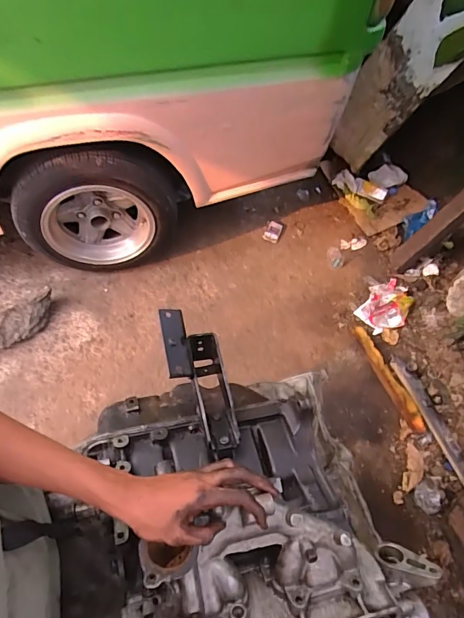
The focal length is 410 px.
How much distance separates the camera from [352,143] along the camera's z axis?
178.4 cm

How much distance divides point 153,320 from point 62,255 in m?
0.38

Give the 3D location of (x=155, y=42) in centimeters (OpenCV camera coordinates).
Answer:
(-17.4, -58.7, 100.8)

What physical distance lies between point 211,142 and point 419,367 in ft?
3.26

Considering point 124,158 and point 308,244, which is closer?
point 124,158

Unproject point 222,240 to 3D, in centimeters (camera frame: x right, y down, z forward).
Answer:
(-4.2, -25.7, 171.6)

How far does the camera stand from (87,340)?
1.45 metres

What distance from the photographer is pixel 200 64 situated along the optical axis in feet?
3.46

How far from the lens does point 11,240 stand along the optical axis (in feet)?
5.05

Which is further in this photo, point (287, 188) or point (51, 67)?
point (287, 188)

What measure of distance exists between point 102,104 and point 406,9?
4.063 ft

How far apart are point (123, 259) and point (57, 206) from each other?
27.0cm

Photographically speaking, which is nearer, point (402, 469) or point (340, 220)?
point (402, 469)

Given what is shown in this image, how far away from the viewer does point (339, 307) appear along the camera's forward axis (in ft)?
5.18

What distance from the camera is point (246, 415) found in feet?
2.13

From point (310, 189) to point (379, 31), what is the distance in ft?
2.42

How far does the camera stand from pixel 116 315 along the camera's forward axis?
1.50m

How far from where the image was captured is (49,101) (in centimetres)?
105.8

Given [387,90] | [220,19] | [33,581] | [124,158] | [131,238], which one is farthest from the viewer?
[387,90]

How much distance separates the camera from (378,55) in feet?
5.47

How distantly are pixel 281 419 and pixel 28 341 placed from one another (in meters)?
1.09

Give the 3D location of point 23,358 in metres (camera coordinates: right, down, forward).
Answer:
(-0.711, 0.180, 1.382)

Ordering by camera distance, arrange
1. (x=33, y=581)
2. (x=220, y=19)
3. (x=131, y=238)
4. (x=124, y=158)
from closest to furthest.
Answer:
(x=33, y=581)
(x=220, y=19)
(x=124, y=158)
(x=131, y=238)
